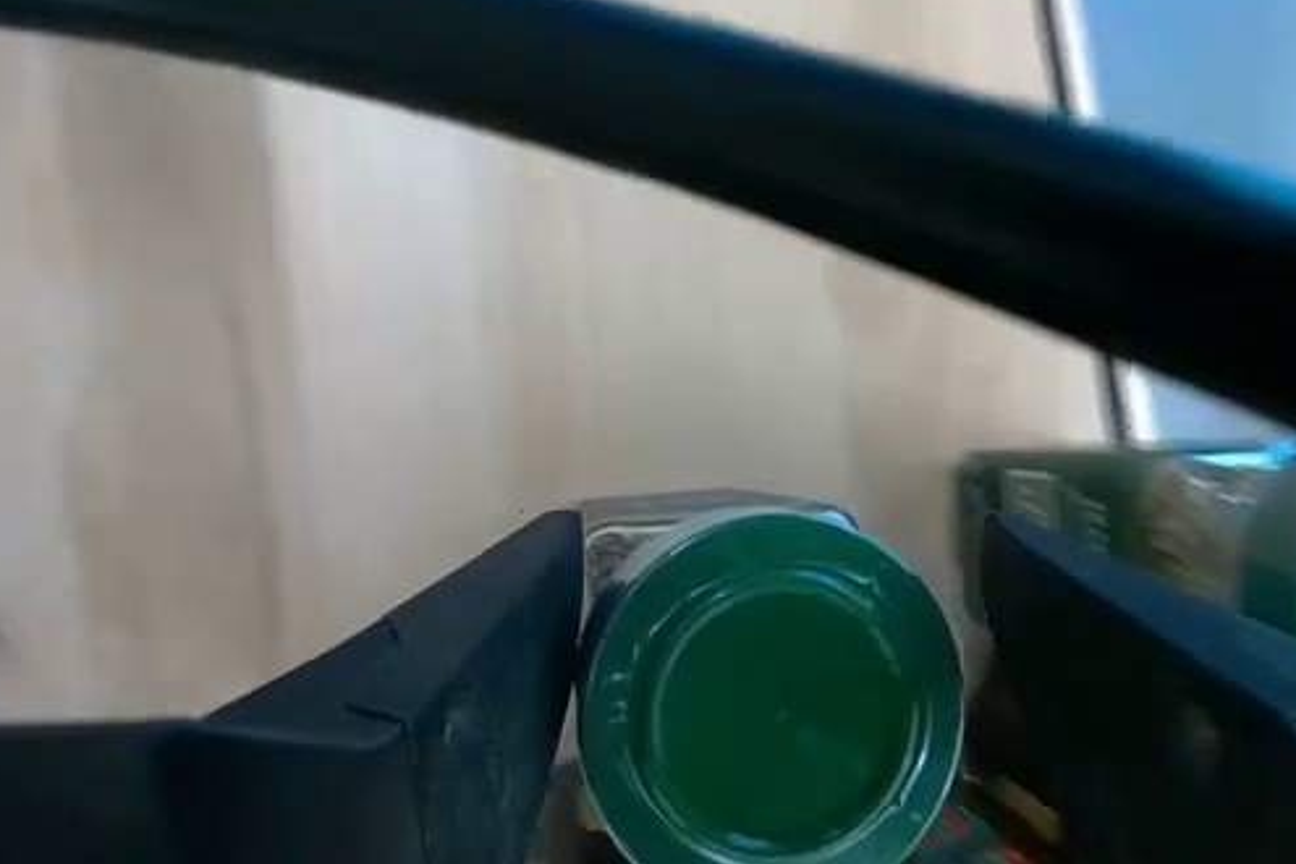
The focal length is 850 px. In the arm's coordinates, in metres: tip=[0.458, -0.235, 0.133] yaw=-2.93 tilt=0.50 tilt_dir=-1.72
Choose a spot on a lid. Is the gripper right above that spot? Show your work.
Lid: at (771, 684)
Spot straight below the gripper: (785, 545)
Error right in the image ≈ -0.007 m
Error up in the image ≈ -0.014 m
Image right, in the arm's axes = (cos(yaw), sin(yaw)) = (cos(-2.93), sin(-2.93)) = (-0.978, -0.210)
Image up, in the arm's axes = (-sin(yaw), cos(yaw)) = (0.210, -0.978)
Move = error right × image right + error up × image up = -0.007 × (-0.978, -0.210) + (-0.014) × (0.210, -0.978) = (0.004, 0.015) m
New position = tip + move = (0.458, -0.235) + (0.004, 0.015) = (0.462, -0.220) m
Length of the move = √(0.004² + 0.015²) = 0.016 m
Lined up (within 0.02 m)? 0.016 < 0.02, so yes
